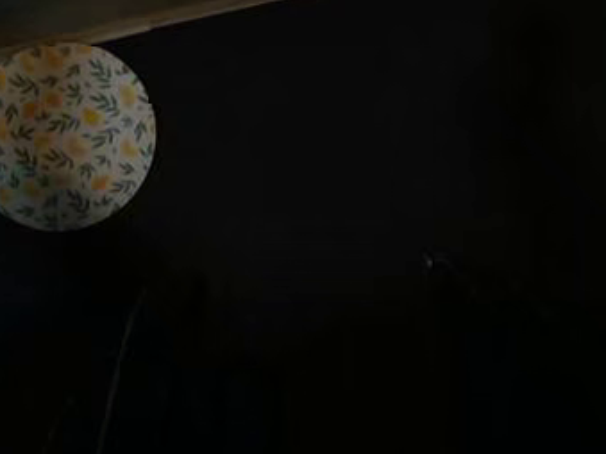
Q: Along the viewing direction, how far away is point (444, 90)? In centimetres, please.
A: Approximately 71.4 cm.
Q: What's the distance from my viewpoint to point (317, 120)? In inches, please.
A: Estimated at 27.9 in.
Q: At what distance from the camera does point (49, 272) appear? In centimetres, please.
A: Depth: 69.7 cm.
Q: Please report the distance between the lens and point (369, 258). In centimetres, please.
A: Around 70.5 cm.
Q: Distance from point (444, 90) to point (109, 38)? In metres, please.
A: That's roughly 0.335 m.
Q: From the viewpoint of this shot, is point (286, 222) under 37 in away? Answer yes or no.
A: Yes.
